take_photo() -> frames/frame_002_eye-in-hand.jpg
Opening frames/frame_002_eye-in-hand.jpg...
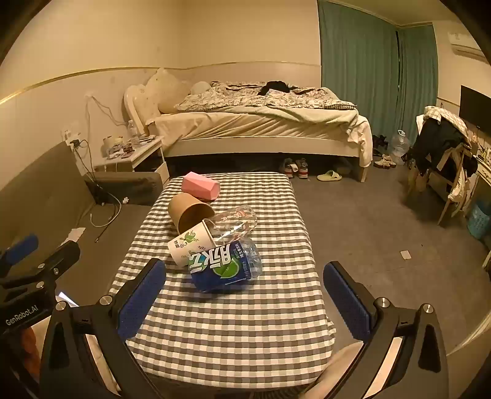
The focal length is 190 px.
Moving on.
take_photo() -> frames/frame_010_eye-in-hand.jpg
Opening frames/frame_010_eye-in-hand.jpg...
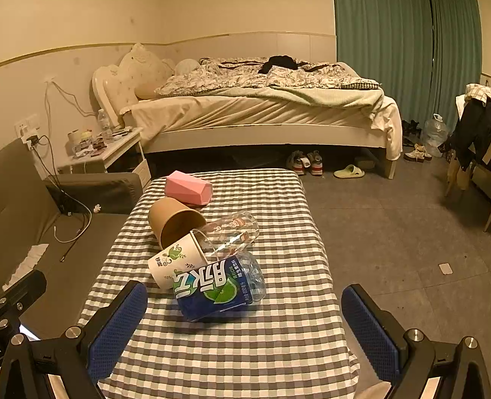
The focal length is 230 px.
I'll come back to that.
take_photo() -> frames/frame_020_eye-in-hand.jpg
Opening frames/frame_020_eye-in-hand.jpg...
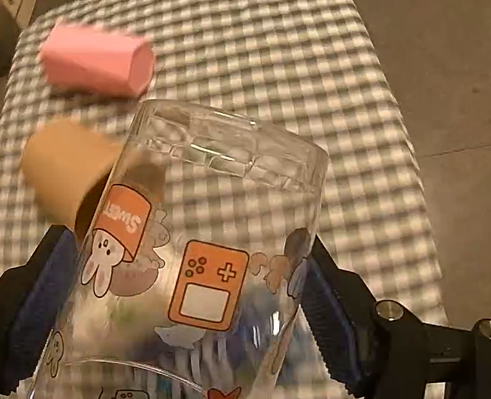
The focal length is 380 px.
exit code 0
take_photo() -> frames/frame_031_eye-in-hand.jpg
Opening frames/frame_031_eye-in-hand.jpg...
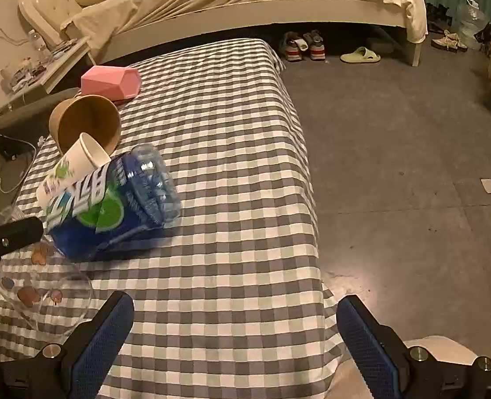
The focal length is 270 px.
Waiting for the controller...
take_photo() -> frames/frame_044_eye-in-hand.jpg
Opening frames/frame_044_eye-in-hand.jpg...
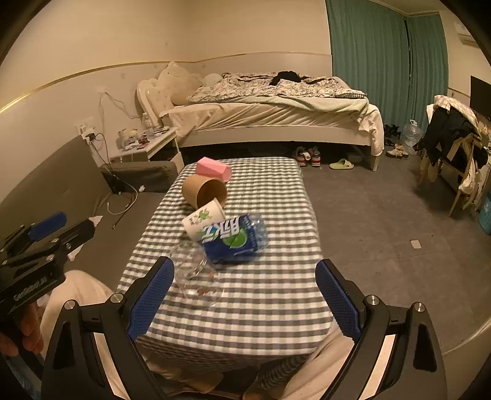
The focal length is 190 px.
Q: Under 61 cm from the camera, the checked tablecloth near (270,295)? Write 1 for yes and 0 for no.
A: 1
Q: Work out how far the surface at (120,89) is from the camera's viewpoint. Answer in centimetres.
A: The image puts the surface at (120,89) at a depth of 106.5 cm.
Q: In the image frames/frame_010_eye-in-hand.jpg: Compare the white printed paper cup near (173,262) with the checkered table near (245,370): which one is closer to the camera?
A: Of the white printed paper cup near (173,262) and the checkered table near (245,370), nearest the camera position is the checkered table.
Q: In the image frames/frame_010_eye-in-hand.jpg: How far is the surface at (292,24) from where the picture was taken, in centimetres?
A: The surface at (292,24) sits 215.6 cm from the camera.
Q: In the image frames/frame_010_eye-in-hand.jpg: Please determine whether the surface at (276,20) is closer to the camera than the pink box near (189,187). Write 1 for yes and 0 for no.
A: 0
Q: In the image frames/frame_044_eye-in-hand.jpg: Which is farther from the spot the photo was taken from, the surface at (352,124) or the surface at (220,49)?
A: From the camera's viewpoint, the farther of the surface at (352,124) and the surface at (220,49) is the surface at (220,49).
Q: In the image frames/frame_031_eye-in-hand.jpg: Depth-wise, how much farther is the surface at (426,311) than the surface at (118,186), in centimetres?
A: The camera's distance to the surface at (426,311) is greater than its distance to the surface at (118,186) by 38.9 cm.
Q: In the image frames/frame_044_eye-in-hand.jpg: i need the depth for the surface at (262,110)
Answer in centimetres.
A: The distance from the camera to the surface at (262,110) is 133.8 cm.
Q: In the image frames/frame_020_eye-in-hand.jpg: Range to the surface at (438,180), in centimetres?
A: From the lens, the surface at (438,180) is about 78.5 cm away.
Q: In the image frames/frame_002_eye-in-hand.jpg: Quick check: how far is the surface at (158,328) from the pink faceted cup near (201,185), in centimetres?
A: The surface at (158,328) and the pink faceted cup near (201,185) are 35.3 cm apart.
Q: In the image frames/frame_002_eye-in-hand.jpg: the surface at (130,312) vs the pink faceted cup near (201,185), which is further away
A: Between the surface at (130,312) and the pink faceted cup near (201,185), the more distant from the lens is the pink faceted cup near (201,185).
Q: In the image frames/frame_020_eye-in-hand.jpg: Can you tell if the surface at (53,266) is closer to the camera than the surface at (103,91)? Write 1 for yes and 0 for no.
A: 1
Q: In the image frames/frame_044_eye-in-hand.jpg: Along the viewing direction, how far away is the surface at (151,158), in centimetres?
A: The surface at (151,158) is at a depth of 125.3 cm.
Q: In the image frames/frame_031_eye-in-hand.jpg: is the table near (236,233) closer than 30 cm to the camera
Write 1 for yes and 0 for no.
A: 1
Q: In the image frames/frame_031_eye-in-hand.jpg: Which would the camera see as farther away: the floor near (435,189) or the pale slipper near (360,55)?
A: For the floor near (435,189) versus the pale slipper near (360,55), the deeper object is the pale slipper.
